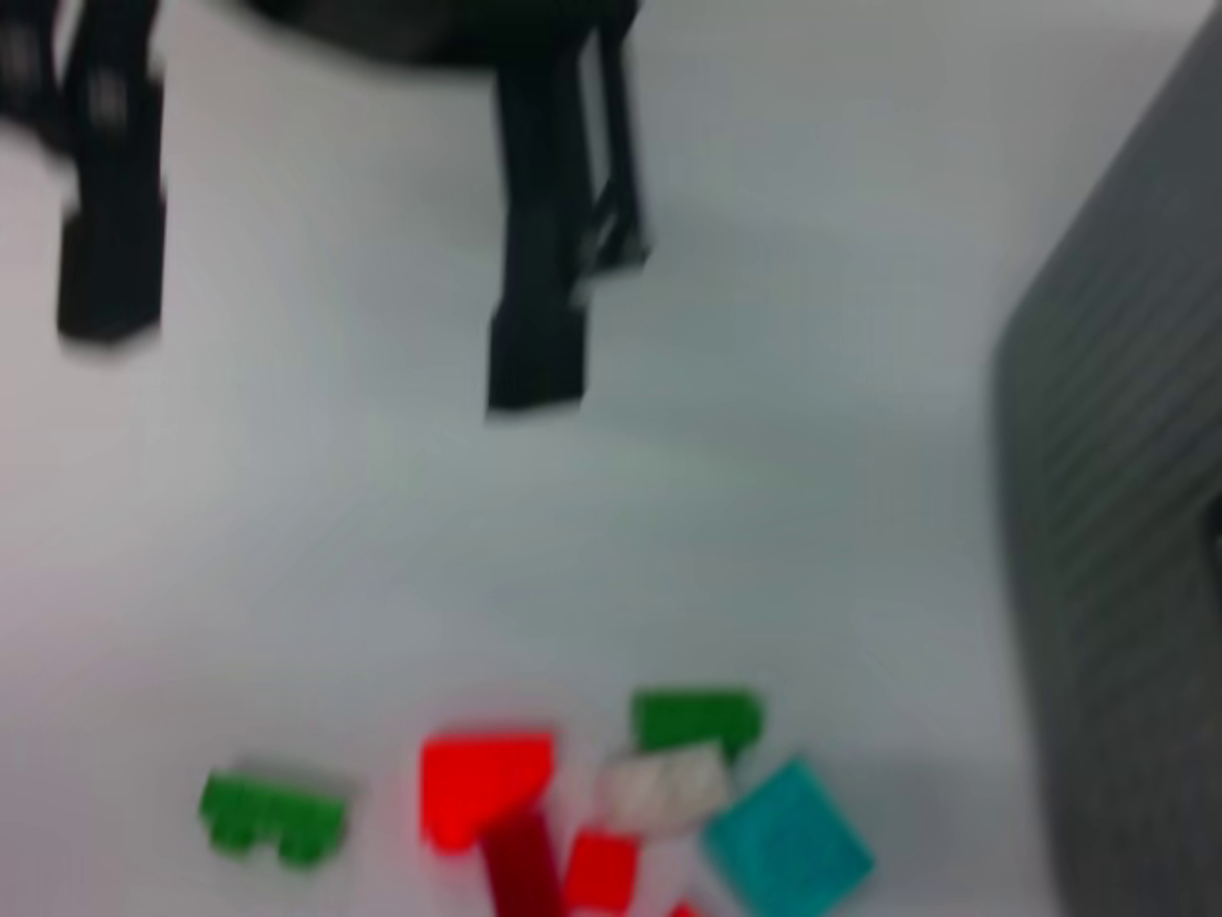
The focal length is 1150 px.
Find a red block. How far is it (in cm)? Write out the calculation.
Pixel: (600, 883)
Opposite edges: (569, 867), (635, 875)
Size in pixels = sqrt((635 - 569)**2 + (875 - 867)**2) = 66 px
True size ~ 1.6 cm
Depth = focal length * true size / size in pixels = 1150 * 1.6 / 66 = 27.9 cm
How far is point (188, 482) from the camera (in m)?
0.32
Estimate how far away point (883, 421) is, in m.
0.37
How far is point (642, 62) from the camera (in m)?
0.43
